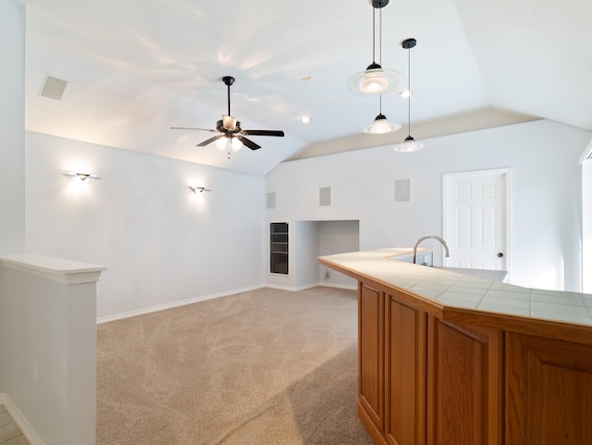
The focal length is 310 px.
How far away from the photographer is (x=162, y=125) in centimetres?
472

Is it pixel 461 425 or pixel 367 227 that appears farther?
pixel 367 227

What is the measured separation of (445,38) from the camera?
9.96ft

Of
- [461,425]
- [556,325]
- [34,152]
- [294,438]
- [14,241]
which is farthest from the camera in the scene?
[34,152]

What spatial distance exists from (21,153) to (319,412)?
130 inches

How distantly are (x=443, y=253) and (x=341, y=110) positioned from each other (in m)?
2.92

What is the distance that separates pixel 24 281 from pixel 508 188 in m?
5.85

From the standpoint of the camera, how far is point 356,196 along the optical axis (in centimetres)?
627

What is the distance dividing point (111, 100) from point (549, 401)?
4871 millimetres

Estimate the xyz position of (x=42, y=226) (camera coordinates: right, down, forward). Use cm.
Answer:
(-337, 6, 392)

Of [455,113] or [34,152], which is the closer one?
[34,152]

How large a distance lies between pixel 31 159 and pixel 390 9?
14.9 feet

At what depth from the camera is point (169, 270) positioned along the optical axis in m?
5.42

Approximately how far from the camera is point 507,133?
15.7 ft

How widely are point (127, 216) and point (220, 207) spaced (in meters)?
1.92

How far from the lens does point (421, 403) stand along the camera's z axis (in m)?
1.41

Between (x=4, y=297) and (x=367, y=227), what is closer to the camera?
(x=4, y=297)

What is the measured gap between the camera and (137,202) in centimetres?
501

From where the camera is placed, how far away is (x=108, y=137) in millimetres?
4467

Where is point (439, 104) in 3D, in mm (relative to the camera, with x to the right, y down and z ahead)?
(2208, -1817, 4841)

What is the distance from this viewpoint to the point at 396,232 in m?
5.77

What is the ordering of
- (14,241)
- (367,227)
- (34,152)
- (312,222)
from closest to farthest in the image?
1. (14,241)
2. (34,152)
3. (367,227)
4. (312,222)

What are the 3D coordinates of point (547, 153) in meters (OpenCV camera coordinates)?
(3.56, -0.97, 4.51)
